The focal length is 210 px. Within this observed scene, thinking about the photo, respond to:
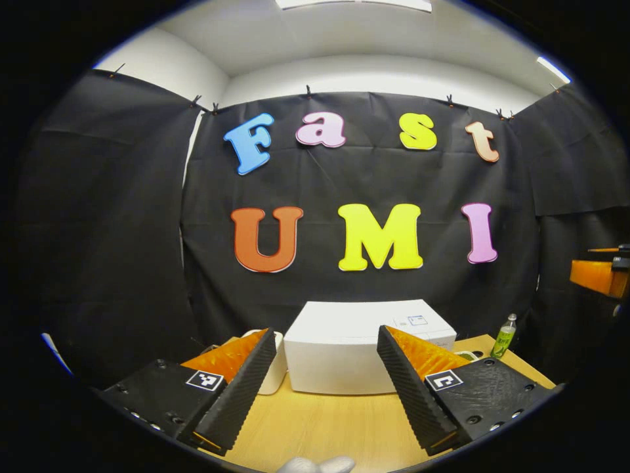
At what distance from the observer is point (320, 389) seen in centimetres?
41.6

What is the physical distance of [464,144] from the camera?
756mm

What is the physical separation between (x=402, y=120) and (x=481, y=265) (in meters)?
0.863

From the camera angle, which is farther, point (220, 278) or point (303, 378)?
point (220, 278)

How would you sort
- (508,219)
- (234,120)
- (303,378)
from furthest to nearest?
1. (234,120)
2. (508,219)
3. (303,378)

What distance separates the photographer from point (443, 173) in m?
0.780

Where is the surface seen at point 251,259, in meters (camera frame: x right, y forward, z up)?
(-0.260, 0.826, -0.104)

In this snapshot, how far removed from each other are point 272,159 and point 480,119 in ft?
3.901

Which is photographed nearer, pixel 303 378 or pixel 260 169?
pixel 303 378

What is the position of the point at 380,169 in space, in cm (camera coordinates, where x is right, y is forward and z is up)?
(27.7, 83.1, 33.2)

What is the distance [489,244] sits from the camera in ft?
2.278

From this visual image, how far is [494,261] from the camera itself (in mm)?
692

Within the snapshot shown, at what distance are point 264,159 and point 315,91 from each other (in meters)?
0.547

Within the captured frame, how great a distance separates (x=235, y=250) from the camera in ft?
2.728

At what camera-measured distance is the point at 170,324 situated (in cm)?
69.6

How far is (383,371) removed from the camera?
14.93 inches

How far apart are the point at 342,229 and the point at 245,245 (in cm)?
40.0

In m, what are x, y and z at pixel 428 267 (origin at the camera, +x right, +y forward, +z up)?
(0.465, 0.762, -0.142)

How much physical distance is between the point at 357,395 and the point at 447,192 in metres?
0.933

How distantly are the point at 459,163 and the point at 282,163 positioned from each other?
81.9 cm

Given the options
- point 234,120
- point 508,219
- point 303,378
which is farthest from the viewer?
point 234,120

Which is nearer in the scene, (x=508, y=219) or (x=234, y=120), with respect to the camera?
(x=508, y=219)

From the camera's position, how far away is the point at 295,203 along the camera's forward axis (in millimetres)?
843
